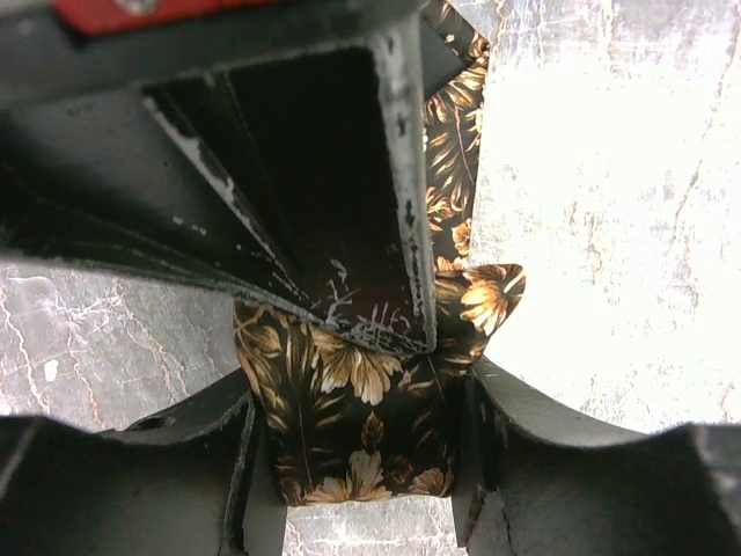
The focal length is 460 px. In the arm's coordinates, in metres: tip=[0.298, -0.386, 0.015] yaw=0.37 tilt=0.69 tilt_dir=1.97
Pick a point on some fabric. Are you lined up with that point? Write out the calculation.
Fabric: at (364, 419)
Where the gripper would land if lowered vertically: (372, 336)
Offset right in the image ~ 0.000 m
Offset up in the image ~ -0.005 m
Image right, in the arm's axes = (cos(yaw), sin(yaw)) = (cos(0.37), sin(0.37)) = (0.932, 0.362)
Image up, in the arm's axes = (-sin(yaw), cos(yaw)) = (-0.362, 0.932)
Move = offset right * image right + offset up * image up = 0.000 * (0.932, 0.362) + (-0.005) * (-0.362, 0.932) = (0.002, -0.005) m
New position = tip + move = (0.298, -0.386) + (0.002, -0.005) = (0.300, -0.391) m
Length of the move = sqrt(0.002**2 + (-0.005)**2) = 0.005 m
Lined up (within 0.02 m)? 0.005 < 0.02, so yes
